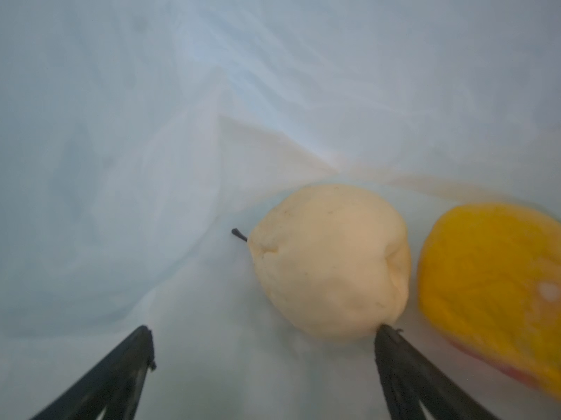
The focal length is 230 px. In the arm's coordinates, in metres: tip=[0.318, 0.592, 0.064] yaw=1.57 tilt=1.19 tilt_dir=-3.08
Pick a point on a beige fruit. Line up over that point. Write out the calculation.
Beige fruit: pixel (329, 247)
Going straight down, the gripper lands at: (271, 358)
Offset right in the image ≈ 0.032 m
Offset up in the image ≈ 0.026 m
Image right, in the arm's axes = (cos(yaw), sin(yaw)) = (cos(1.57), sin(1.57)) = (0.001, 1.000)
Image up, in the arm's axes = (-sin(yaw), cos(yaw)) = (-1.000, 0.001)
Move = offset right × image right + offset up × image up = 0.032 × (0.001, 1.000) + 0.026 × (-1.000, 0.001) = (-0.026, 0.032) m
Goal = tip + move = (0.318, 0.592) + (-0.026, 0.032) = (0.292, 0.624) m
Distance to move = √((-0.026)² + 0.032²) = 0.041 m
Lined up already (within 0.02 m)? 0.041 ≥ 0.02, so no
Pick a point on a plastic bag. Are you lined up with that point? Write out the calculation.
Plastic bag: pixel (298, 91)
Going straight down, the gripper lands at: (271, 358)
Offset right in the image ≈ 0.044 m
Offset up in the image ≈ 0.259 m
Image right, in the arm's axes = (cos(yaw), sin(yaw)) = (cos(1.57), sin(1.57)) = (0.001, 1.000)
Image up, in the arm's axes = (-sin(yaw), cos(yaw)) = (-1.000, 0.001)
Move = offset right × image right + offset up × image up = 0.044 × (0.001, 1.000) + 0.259 × (-1.000, 0.001) = (-0.259, 0.044) m
Goal = tip + move = (0.318, 0.592) + (-0.259, 0.044) = (0.059, 0.636) m
Distance to move = √((-0.259)² + 0.044²) = 0.263 m
Lined up (within 0.02 m)? 0.263 ≥ 0.02, so no
